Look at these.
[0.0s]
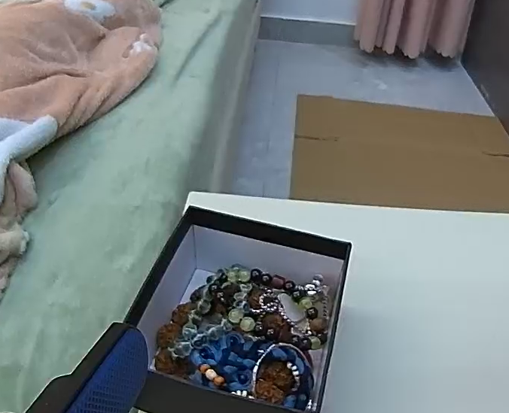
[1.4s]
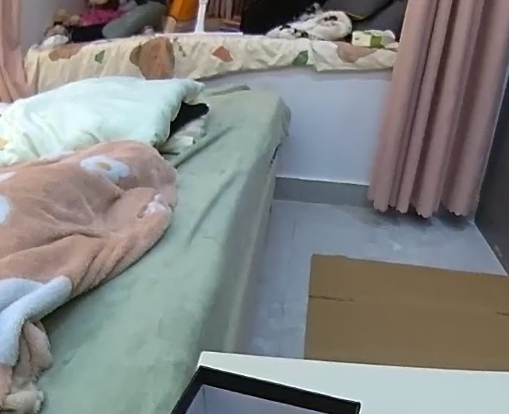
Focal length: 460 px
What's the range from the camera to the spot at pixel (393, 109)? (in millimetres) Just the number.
1496
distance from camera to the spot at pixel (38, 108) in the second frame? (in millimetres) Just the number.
865
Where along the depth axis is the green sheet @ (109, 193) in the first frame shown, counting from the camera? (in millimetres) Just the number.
378
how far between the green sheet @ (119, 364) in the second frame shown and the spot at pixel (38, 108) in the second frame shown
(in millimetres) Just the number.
703
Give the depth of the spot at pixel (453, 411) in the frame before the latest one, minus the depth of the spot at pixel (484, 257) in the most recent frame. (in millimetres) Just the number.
-1197
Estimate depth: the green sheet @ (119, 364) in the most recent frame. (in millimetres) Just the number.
352
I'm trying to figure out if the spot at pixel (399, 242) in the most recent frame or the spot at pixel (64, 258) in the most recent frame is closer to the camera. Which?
spot at pixel (64, 258) in the most recent frame
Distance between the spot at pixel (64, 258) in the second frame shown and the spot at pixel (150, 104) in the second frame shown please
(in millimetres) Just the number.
481
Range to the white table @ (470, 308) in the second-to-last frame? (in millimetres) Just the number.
292
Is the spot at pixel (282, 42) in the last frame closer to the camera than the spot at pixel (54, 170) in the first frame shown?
no
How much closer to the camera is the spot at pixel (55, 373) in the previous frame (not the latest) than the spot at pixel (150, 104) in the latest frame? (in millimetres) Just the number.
606
